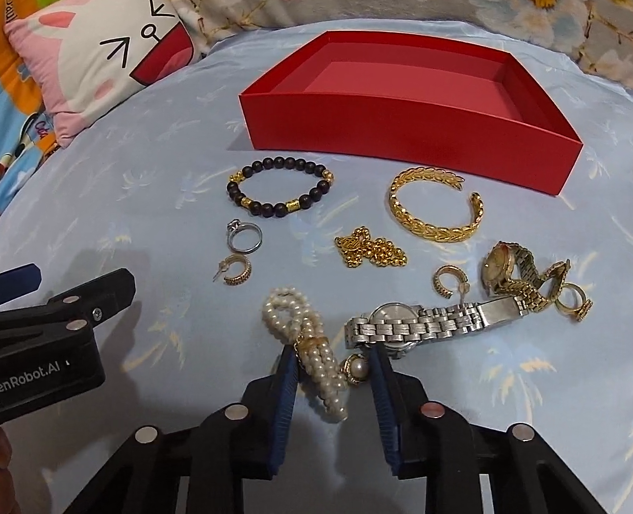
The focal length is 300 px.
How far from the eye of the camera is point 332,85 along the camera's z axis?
299mm

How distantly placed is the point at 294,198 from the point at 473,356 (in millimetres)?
137

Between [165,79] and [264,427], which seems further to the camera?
[165,79]

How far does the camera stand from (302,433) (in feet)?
0.349

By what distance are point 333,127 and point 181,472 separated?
20.4 centimetres

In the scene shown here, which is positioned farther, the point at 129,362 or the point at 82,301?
the point at 129,362

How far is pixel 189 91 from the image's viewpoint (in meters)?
0.366

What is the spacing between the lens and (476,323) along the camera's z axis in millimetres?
117

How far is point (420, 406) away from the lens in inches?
2.92

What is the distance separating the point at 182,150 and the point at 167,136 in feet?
0.177

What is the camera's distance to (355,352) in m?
0.125

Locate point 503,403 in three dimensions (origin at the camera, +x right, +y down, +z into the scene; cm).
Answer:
(8.0, 6.1, 10.0)

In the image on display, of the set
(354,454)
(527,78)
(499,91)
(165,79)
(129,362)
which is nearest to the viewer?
(354,454)

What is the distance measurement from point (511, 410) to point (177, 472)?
0.127m

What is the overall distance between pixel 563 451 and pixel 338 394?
10.9 centimetres

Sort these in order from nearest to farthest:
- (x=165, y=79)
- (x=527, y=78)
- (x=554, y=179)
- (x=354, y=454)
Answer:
(x=354, y=454) → (x=554, y=179) → (x=527, y=78) → (x=165, y=79)

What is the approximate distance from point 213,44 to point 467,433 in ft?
2.509

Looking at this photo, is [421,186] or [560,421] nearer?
[560,421]

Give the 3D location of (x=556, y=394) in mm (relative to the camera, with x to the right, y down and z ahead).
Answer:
(110, 61, 96)

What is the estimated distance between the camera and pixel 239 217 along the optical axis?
0.185 m

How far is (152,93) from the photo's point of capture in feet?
1.354

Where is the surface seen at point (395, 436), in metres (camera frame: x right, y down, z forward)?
(0.020, 0.047, 0.067)

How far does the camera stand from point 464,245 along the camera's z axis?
6.03 inches
